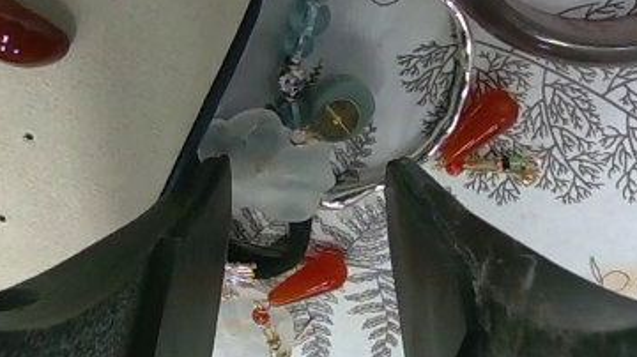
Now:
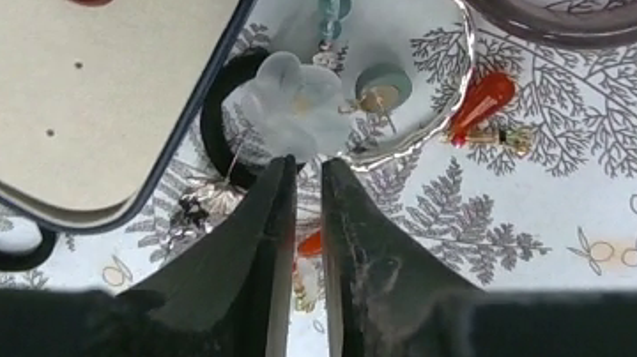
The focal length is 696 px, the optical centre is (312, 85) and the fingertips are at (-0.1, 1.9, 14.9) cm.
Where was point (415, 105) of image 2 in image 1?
[403, 131]
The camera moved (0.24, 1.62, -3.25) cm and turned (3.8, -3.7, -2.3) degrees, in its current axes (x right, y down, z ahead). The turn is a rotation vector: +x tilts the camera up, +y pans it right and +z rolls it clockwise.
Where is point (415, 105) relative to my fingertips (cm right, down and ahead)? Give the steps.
Match in image 1: (403, 131)
Lens distortion: small
Corrected for the turn = (403, 131) rotated by (-3.8, 3.7, 2.3) degrees = (447, 183)
Parallax in y = 183 - 105 = 78 px
Pixels from centre = 183 - 85 = 98 px
Depth = (focal length * move down - pixels from centre * move ahead) / parallax = (696 * 1.62 - 98 * (-3.25)) / 78 = (1127.52 - (-318.5)) / 78 = 1446.02 / 78 = 18.5 cm
Right of the camera = (x - centre x) * depth / focal length = (415 - 312) * 18.5 / 696 = 2.7 cm
Down from the camera = (y - centre y) * depth / focal length = (105 - 85) * 18.5 / 696 = 0.5 cm
From the fingertips = (right, down, depth) - fingertips = (2.7, 0.5, 18.5) - (-0.1, 1.9, 14.9) = (2.8, -1.4, 3.6) cm
Is that point where the fingertips would close? no
